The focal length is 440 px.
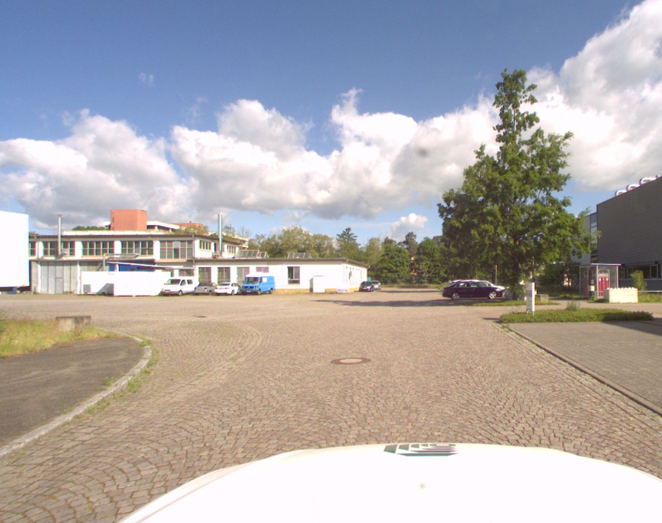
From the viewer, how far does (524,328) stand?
1259cm

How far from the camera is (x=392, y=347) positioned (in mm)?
10227

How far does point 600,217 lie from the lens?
39.0 metres

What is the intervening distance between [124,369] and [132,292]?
4715 centimetres

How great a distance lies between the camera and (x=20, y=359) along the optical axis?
1015cm

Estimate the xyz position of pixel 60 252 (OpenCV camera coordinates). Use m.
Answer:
(-32.50, -0.90, 62.07)

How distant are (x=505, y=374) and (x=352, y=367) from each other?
2.72m

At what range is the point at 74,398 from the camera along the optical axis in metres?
6.40

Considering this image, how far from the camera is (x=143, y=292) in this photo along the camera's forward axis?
51991 mm

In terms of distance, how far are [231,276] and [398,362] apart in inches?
2010

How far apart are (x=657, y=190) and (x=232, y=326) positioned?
101 ft

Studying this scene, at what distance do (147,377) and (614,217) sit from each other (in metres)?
40.4

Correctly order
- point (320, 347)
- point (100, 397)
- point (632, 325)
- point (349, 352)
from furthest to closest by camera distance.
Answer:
point (632, 325), point (320, 347), point (349, 352), point (100, 397)

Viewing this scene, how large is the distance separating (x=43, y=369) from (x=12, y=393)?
6.48 feet

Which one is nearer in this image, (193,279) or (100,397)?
(100,397)

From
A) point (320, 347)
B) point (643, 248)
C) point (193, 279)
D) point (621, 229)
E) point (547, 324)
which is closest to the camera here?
point (320, 347)

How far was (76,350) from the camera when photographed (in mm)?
11030

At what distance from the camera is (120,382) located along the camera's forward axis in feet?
24.4

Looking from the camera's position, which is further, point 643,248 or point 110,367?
point 643,248

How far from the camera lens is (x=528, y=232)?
23.5 meters

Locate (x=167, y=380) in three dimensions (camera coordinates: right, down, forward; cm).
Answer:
(-256, 193, 776)

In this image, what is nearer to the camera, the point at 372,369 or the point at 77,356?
the point at 372,369

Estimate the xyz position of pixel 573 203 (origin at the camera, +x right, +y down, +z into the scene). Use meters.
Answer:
(14.43, -3.45, 24.05)
